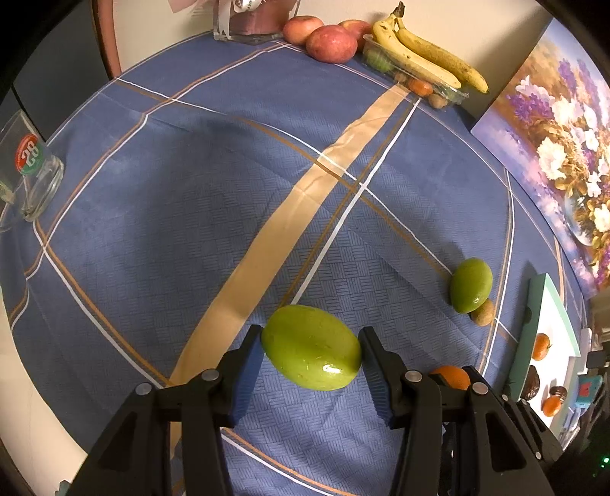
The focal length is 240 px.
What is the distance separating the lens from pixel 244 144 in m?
0.172

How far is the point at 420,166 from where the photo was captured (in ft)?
0.682

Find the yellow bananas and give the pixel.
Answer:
[429, 55]

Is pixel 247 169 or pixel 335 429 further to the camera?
pixel 247 169

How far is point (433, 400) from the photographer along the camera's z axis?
0.059m

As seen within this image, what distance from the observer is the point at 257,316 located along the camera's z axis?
14.2cm

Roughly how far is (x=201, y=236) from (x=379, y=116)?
22.8 cm

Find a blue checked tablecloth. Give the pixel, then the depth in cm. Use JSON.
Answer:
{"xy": [198, 214], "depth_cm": 15.1}

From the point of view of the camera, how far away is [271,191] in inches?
6.51

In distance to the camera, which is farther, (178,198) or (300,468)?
(178,198)

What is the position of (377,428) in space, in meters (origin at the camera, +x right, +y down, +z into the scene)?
(0.050, 0.116, 0.135)

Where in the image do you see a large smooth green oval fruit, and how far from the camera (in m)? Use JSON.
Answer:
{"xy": [312, 347], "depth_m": 0.093}

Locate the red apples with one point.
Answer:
(332,40)

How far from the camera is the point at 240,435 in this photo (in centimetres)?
11.8

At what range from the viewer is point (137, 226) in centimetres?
13.9

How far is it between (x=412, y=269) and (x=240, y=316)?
0.133 m

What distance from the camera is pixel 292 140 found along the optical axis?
18.2 centimetres

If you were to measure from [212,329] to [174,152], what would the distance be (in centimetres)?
15.0

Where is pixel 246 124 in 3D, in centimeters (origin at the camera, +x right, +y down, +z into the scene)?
(-5.6, -13.1, 17.9)

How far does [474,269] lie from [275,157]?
187 millimetres

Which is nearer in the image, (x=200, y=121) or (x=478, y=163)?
(x=200, y=121)
